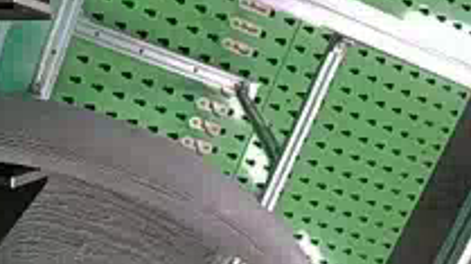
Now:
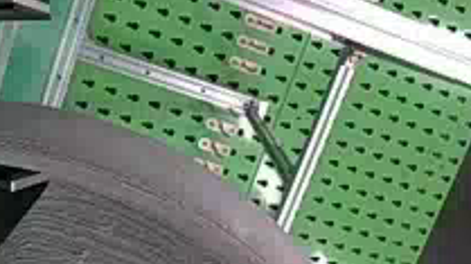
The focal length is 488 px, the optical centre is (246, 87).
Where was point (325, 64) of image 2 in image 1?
[316, 48]
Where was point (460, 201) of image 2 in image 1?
[441, 186]
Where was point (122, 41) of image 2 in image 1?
[118, 19]
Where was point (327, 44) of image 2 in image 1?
[318, 29]
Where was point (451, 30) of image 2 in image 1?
[441, 20]
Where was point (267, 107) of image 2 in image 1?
[257, 88]
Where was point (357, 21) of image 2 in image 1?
[340, 15]
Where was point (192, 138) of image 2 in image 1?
[183, 116]
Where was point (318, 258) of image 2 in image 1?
[302, 236]
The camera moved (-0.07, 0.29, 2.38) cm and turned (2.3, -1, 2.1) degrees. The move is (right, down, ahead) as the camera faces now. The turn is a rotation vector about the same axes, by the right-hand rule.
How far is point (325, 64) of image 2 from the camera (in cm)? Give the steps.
Same point in image 1: (316, 48)
Lens distortion: small
Corrected for the turn = (316, 48) rotated by (-2.3, 1, -2.1) degrees = (323, 65)
Parallax in x = 323 - 325 = -2 px, too small to triangulate
Estimated depth ≈ 112.6 cm
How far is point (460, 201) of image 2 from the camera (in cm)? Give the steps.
Same point in image 1: (441, 186)
Lens distortion: small
Corrected for the turn = (441, 186) rotated by (-2.3, 1, -2.1) degrees = (457, 200)
Parallax in x = 457 - 460 = -3 px, too small to triangulate
Estimated depth ≈ 128.5 cm
